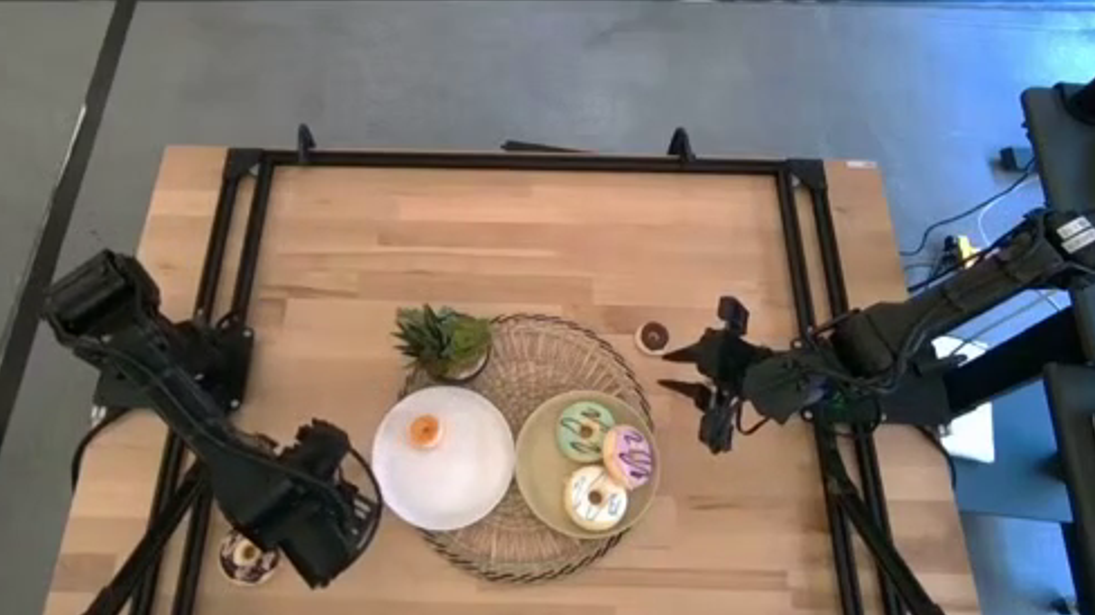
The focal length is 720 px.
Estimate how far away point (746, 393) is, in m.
0.83
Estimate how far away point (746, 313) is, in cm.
87.8
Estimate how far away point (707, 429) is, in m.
0.81
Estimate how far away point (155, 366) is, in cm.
64.9
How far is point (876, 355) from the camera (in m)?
0.73
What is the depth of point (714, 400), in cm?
84.6
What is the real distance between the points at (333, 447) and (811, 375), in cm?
53.8
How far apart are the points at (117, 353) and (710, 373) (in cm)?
59.1
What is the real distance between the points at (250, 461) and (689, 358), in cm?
52.9
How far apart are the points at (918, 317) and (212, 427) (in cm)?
71.4
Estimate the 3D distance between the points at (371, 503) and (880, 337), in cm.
60.1
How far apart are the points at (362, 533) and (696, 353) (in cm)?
45.8
